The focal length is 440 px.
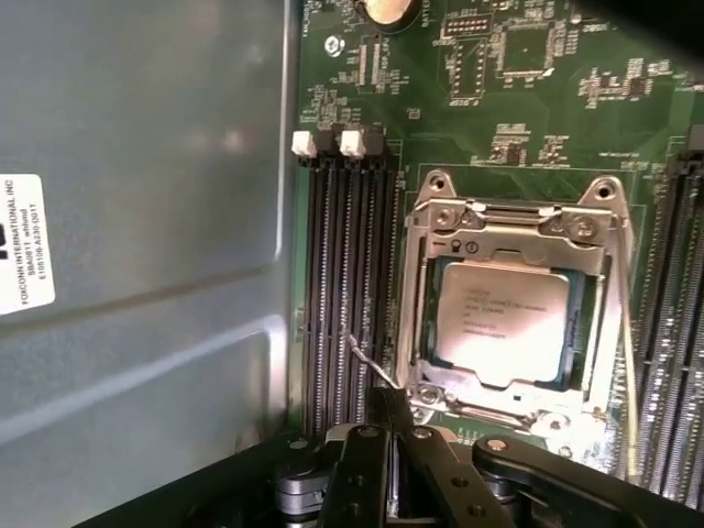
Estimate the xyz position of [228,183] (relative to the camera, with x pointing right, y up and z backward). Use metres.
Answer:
(-0.044, 0.031, -0.154)

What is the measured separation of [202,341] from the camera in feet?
0.504

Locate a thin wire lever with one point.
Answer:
(361, 354)

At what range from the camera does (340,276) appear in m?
0.183

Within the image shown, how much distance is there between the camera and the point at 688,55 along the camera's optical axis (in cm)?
12.8

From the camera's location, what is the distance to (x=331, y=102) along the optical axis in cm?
17.6

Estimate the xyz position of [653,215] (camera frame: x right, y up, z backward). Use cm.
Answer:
(9.6, 1.7, -13.7)

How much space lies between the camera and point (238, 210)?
0.161m

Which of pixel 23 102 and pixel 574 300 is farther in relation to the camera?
pixel 574 300

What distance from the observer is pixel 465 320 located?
15.8cm

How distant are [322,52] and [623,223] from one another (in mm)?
128

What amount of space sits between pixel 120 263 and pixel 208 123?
0.178ft

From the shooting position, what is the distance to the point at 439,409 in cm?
17.1

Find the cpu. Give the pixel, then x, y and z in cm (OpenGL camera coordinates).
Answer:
(501, 322), at (5.2, -1.9, -15.3)

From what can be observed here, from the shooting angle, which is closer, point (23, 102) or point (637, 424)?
point (23, 102)

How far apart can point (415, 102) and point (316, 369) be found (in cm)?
11.9

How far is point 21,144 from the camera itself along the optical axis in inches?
3.64

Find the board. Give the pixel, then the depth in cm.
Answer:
(517,99), 14.8 cm
